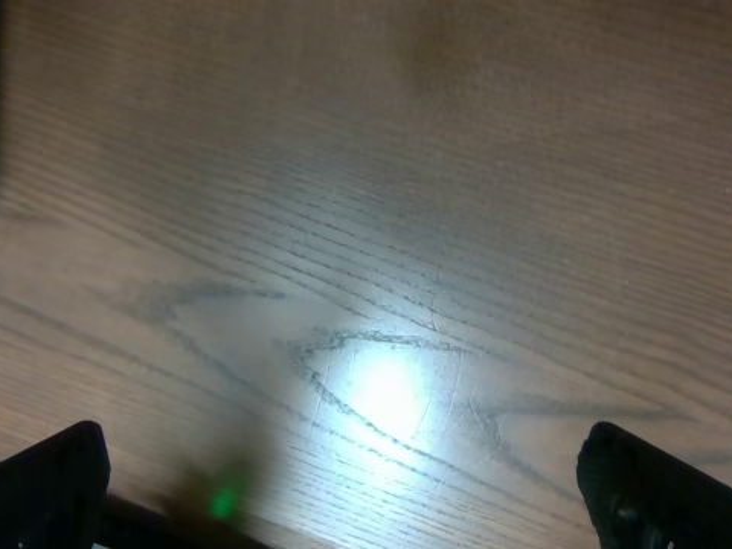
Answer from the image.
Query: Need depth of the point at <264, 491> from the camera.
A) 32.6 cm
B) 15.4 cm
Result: A
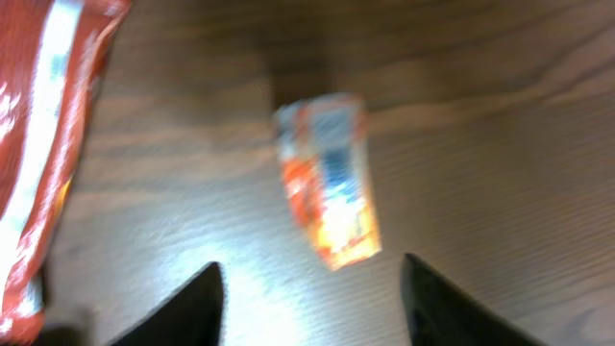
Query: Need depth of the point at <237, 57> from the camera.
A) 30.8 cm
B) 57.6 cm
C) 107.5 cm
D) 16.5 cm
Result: D
